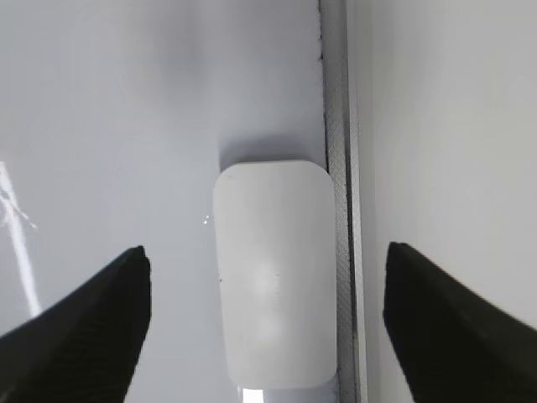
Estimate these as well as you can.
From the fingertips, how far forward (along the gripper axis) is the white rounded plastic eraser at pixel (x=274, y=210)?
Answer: 9.0 cm
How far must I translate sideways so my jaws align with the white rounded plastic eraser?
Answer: 0.6 cm right
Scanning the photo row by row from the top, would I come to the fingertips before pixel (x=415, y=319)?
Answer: yes
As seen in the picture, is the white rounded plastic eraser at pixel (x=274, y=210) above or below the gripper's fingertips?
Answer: above
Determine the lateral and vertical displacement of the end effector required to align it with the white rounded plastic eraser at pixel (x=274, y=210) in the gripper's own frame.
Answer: 0.6 cm right, 2.7 cm down
